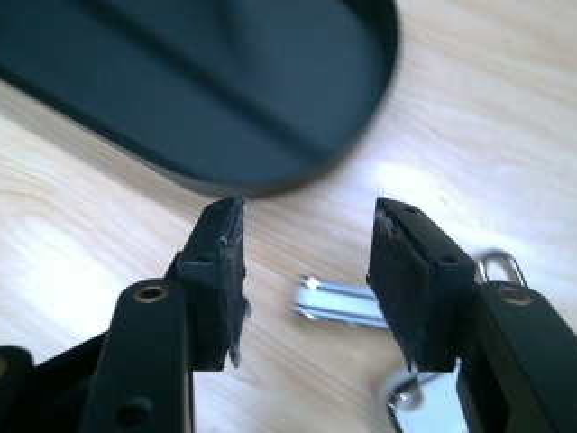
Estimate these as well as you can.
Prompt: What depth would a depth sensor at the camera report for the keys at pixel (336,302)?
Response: Estimated at 172 mm.

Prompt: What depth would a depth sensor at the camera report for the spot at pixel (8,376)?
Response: Estimated at 53 mm.

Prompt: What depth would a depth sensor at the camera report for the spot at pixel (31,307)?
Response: Estimated at 193 mm.

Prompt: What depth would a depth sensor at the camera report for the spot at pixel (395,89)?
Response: Estimated at 216 mm.

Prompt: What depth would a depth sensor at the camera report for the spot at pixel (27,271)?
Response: Estimated at 197 mm.

